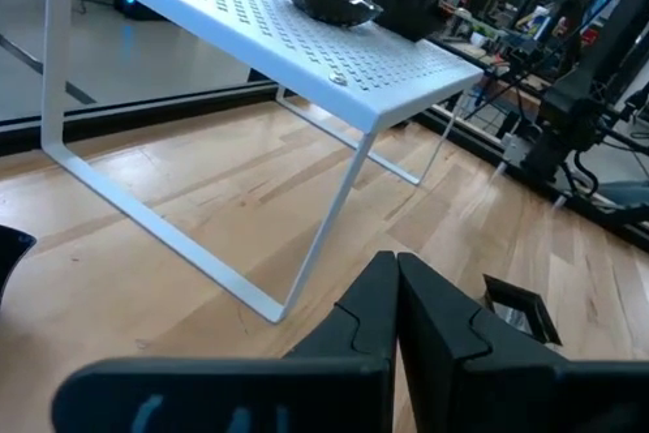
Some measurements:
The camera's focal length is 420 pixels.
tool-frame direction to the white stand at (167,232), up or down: Down.
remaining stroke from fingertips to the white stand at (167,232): 168 mm.
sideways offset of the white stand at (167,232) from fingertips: 145 mm left.
